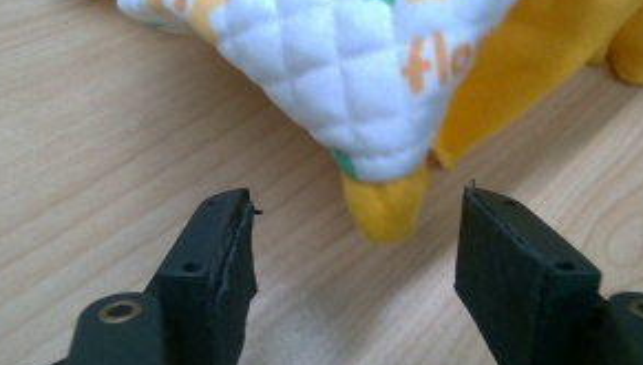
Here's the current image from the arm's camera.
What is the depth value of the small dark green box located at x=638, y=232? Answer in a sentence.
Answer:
I don't see the small dark green box anywhere in the frame.
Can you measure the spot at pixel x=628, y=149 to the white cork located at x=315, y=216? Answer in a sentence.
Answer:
I can't answer that: there isn't a white cork in the photo.
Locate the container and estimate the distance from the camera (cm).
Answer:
The camera can't see the container from here.
